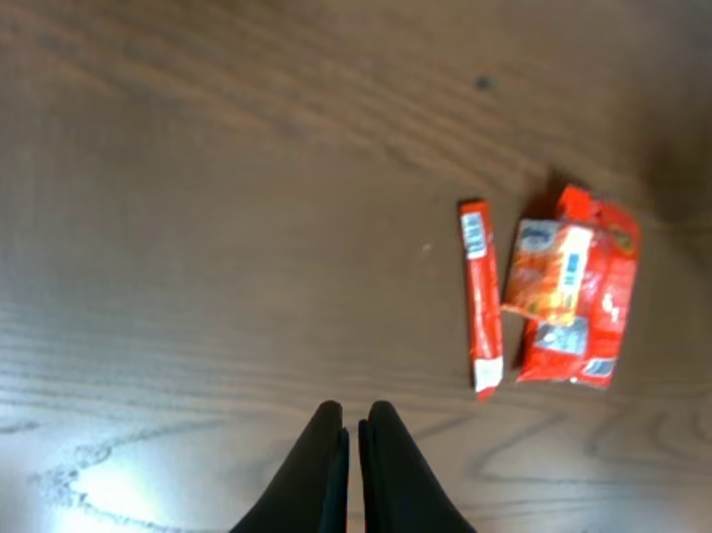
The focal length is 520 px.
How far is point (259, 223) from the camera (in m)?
0.32
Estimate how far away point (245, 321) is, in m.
0.32
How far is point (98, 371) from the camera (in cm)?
28.9
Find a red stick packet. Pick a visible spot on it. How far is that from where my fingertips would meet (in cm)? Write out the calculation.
Where the fingertips would meet: pixel (343, 429), depth ≈ 9.5 cm
Red stick packet: pixel (476, 222), depth ≈ 38.7 cm
Ahead = object depth − fingertip depth = 38.7 − 9.5 = 29.2 cm
Right of the fingertips ≈ 9.6 cm
Down from the fingertips ≈ -5.0 cm
Straight-line distance = √(ahead² + right² + down²) = √(29.2² + 9.6² + (-5.0)²) = 31.1 cm
